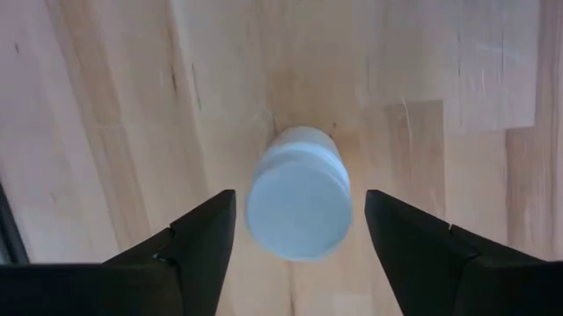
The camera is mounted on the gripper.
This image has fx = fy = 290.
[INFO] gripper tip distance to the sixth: 18 millimeters
